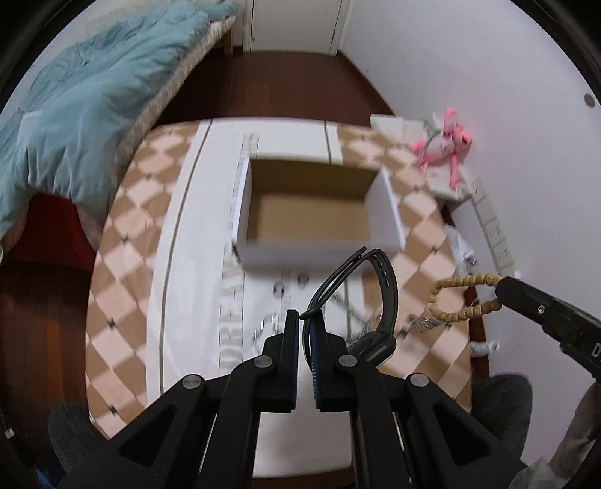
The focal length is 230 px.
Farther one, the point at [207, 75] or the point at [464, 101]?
the point at [207, 75]
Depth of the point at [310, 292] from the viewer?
0.276 meters
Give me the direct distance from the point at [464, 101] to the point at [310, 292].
0.999 meters
